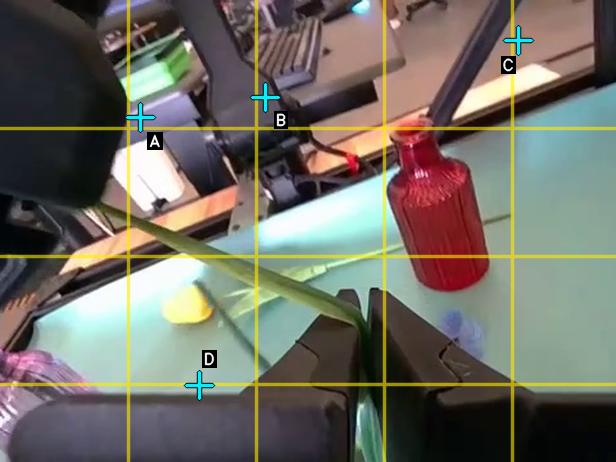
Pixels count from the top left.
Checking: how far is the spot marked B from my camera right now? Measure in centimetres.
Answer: 39.9 cm
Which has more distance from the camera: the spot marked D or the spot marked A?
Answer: the spot marked A
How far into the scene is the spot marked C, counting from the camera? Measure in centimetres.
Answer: 273.1 cm
